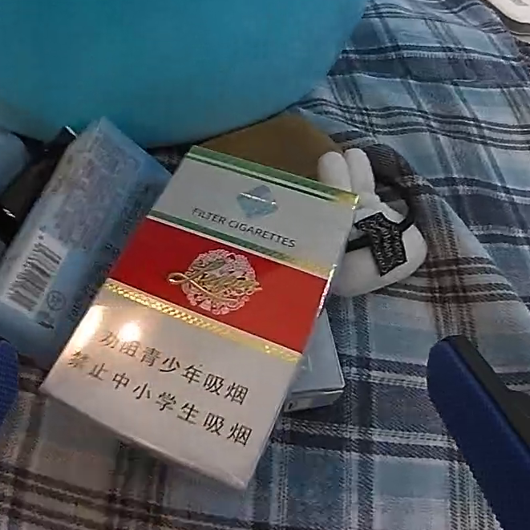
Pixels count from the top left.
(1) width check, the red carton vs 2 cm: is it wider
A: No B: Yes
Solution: B
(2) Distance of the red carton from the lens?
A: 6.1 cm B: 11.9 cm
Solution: B
